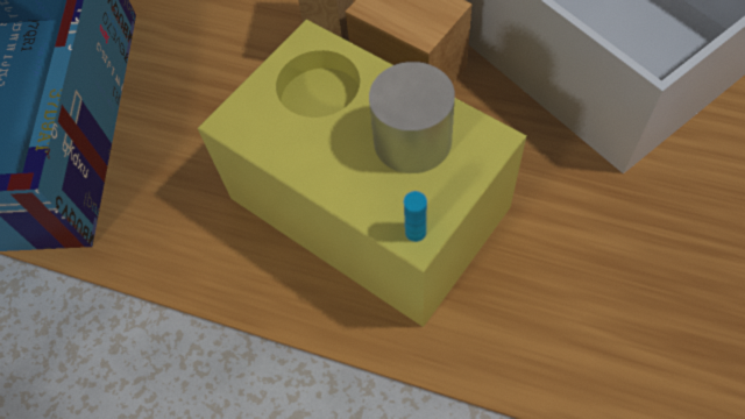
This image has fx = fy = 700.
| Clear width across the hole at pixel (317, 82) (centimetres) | 3.2 |
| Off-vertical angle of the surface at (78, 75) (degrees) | 0 |
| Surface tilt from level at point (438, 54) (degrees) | 89 |
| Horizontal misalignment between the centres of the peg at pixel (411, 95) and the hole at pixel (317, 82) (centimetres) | 4.5 |
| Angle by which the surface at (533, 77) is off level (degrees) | 90 |
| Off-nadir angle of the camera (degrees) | 29 |
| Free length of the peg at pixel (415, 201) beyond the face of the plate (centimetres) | 2.1 |
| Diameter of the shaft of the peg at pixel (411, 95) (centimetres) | 2.8 |
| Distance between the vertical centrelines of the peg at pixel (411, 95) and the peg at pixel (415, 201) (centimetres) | 3.7 |
